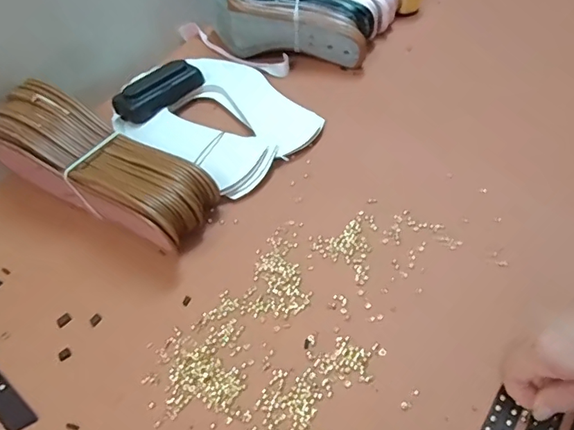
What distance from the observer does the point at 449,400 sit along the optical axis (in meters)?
0.336

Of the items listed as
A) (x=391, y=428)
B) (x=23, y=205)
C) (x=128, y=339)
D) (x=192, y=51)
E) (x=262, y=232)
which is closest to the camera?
(x=391, y=428)

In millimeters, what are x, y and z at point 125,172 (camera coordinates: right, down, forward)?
(-146, -39, 457)

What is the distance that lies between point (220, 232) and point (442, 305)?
218 mm

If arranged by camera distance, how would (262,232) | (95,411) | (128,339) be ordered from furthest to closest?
(262,232)
(128,339)
(95,411)

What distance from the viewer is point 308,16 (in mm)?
583

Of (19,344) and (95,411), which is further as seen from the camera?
(19,344)

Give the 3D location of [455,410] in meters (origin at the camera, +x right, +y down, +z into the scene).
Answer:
(0.121, 0.141, 0.331)

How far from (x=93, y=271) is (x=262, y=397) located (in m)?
0.204

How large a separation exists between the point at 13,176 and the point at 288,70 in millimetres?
333

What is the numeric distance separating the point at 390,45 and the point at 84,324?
499mm

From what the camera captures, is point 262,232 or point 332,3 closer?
point 262,232

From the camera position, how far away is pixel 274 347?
383 millimetres

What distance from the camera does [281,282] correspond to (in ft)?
1.385

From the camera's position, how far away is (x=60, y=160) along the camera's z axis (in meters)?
0.463

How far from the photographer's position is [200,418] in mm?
355

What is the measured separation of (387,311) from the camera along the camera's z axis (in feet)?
1.276

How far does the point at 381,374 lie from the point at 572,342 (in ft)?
0.450

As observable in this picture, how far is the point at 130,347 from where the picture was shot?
402mm

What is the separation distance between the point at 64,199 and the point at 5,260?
7.7cm

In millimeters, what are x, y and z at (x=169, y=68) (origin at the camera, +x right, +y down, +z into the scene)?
(-137, -173, 586)

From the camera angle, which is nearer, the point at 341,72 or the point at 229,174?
the point at 229,174

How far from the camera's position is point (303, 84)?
24.32 inches
